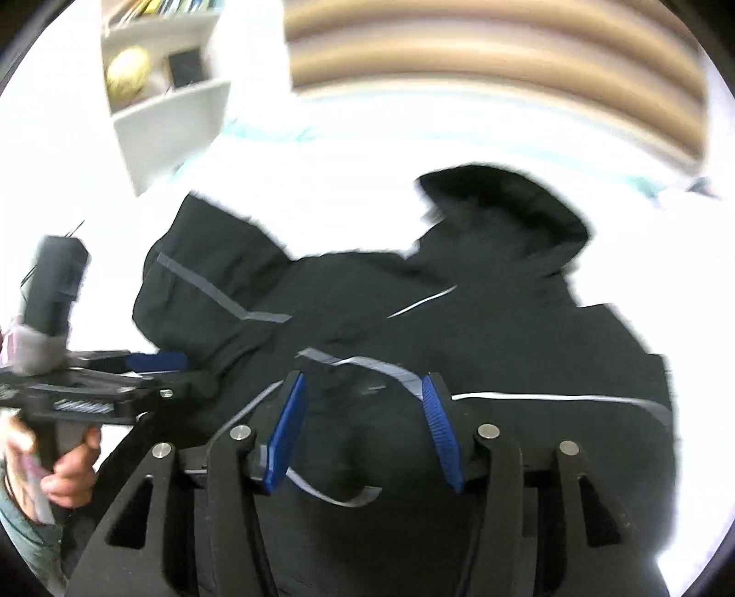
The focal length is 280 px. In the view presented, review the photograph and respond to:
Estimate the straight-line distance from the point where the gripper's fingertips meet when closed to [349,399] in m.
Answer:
0.132

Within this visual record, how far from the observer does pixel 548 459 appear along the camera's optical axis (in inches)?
2.50

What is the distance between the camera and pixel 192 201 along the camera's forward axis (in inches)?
12.89

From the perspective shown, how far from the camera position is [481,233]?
1.205 feet

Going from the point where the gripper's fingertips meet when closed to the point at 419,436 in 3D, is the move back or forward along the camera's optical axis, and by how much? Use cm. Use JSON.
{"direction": "forward", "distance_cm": 8.7}

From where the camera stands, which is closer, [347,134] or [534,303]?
[534,303]

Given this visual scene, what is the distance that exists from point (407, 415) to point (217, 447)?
7.54 inches

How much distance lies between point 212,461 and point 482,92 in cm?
85.5

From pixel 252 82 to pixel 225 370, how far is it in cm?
110.3

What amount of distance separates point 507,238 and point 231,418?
424mm

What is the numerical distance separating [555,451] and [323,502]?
182mm

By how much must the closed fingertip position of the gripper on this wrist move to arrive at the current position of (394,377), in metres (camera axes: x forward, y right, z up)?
(0.133, 0.025, -0.030)

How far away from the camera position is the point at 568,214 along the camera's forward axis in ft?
1.003

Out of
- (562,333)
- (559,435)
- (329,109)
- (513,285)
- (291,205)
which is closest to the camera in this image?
(559,435)

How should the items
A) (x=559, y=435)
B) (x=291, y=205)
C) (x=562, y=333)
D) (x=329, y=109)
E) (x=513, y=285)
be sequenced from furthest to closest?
(x=329, y=109)
(x=291, y=205)
(x=513, y=285)
(x=562, y=333)
(x=559, y=435)

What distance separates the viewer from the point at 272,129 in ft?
2.976

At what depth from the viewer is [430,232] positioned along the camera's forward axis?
1.267ft

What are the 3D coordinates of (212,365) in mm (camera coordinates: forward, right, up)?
(270, -166, -63)

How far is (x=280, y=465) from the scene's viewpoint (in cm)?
7.2

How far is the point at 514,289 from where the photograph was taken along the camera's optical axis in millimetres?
303

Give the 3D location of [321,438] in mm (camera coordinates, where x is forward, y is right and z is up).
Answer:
(224, -39, -114)

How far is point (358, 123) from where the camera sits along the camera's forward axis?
0.773 m

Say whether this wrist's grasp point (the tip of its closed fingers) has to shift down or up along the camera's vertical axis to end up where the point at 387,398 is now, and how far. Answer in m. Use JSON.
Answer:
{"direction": "down", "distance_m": 0.046}

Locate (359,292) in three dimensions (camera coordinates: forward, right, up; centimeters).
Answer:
(34.8, -0.8, 1.8)

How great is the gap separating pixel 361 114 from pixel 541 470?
0.952m

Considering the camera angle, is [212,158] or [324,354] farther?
[212,158]
